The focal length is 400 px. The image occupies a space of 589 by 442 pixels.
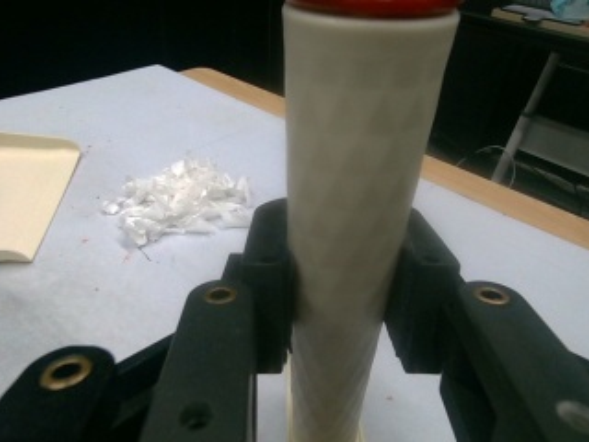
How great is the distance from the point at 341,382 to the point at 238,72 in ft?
5.360

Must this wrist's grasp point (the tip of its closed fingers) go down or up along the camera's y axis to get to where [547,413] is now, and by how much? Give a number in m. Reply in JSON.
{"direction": "down", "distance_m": 0.017}

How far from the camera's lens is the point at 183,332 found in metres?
0.063

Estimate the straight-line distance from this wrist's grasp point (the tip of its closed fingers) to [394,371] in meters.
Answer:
0.185

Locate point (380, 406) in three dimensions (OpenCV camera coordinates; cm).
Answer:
(5.2, 11.3, 24.3)

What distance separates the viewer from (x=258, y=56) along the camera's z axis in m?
1.532

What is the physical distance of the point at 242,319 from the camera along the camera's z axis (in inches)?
2.59

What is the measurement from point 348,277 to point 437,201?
1.244 feet

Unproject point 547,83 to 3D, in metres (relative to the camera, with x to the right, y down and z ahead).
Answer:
(0.890, -0.482, 1.382)

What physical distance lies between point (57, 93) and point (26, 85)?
69.5 centimetres

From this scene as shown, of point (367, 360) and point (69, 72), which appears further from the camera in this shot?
point (69, 72)

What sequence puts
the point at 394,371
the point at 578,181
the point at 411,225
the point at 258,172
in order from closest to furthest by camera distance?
the point at 411,225 → the point at 394,371 → the point at 258,172 → the point at 578,181

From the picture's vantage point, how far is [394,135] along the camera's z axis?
0.212ft

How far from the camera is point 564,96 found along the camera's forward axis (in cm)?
137.8

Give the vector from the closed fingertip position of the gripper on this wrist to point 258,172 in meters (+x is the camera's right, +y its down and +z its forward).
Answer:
(-0.050, -0.060, 0.331)

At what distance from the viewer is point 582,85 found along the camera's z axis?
133.5cm

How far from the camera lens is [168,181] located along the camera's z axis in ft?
1.268

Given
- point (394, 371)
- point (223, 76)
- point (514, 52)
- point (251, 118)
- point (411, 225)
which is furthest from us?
point (514, 52)

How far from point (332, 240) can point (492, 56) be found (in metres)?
1.782

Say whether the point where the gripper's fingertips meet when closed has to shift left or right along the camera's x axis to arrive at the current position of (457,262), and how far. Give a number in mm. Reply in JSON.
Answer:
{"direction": "right", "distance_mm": 21}

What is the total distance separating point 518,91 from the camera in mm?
1490

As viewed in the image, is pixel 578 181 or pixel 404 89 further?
pixel 578 181

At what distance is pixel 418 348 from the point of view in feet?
0.263

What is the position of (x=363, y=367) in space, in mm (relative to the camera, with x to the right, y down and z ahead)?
(17, 37, 100)

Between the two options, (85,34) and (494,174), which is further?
(494,174)

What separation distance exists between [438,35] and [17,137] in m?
0.488
